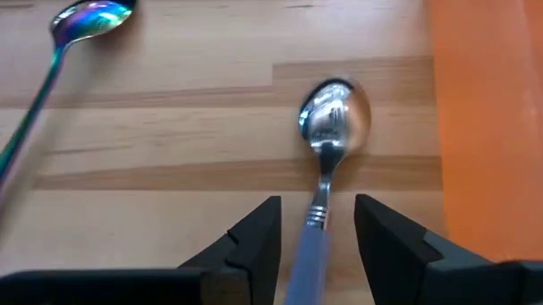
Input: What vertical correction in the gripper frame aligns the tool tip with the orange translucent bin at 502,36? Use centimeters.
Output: Shift 6.3 centimeters up.
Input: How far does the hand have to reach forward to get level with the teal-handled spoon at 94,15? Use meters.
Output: About 0.071 meters along the axis.
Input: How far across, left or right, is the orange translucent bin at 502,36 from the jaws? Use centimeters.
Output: Something like 10.6 centimeters right.
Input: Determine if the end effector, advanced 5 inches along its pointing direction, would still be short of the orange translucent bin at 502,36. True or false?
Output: false
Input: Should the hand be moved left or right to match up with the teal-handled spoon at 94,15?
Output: Pretty sure it's left.
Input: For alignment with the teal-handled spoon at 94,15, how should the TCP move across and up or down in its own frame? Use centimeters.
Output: Go 11.5 centimeters left and 7.3 centimeters up.
